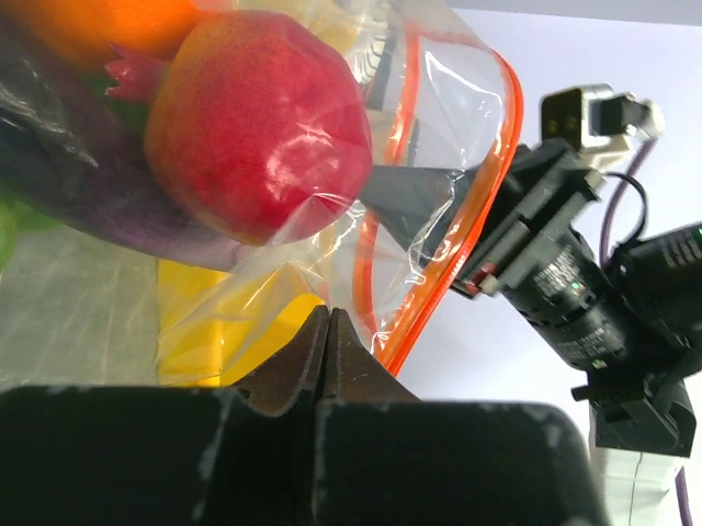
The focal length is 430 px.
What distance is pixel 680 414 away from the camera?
26.5cm

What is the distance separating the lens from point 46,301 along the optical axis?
0.791ft

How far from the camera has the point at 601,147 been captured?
0.818ft

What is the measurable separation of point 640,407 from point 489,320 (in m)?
0.527

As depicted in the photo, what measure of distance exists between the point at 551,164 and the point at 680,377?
0.153 meters

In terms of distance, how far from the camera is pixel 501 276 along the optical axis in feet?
0.759

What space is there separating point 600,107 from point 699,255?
101 mm

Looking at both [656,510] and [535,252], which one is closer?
[535,252]

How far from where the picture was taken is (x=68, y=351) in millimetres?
262

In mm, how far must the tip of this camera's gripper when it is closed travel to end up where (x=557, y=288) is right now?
159

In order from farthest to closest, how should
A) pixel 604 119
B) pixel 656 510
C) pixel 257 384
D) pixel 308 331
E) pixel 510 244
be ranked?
pixel 656 510 → pixel 604 119 → pixel 510 244 → pixel 308 331 → pixel 257 384

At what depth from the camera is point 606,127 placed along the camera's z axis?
0.831 ft

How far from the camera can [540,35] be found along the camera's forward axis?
0.770 m

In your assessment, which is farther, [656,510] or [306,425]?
[656,510]

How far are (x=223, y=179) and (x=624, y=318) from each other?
252mm

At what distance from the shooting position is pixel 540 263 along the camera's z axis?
23.6cm

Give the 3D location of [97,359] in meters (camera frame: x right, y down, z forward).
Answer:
(-0.169, 0.063, 0.286)

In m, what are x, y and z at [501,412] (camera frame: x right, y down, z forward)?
(0.012, 0.011, 0.033)

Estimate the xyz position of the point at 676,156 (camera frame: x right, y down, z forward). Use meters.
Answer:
(0.547, -0.184, 0.710)

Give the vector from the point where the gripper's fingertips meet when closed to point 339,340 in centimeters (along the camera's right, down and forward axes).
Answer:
(0.3, 0.1, -4.1)

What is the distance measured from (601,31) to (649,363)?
722 mm

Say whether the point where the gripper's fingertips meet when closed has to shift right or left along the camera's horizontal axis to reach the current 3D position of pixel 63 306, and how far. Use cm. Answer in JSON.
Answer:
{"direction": "left", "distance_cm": 16.4}

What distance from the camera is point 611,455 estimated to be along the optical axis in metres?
0.324

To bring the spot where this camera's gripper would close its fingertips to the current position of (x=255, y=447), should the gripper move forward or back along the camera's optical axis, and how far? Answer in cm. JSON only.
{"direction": "back", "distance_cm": 10.3}

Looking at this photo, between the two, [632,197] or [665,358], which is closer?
[665,358]

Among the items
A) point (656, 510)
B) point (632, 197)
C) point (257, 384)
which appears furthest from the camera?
point (632, 197)

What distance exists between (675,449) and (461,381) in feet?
1.721
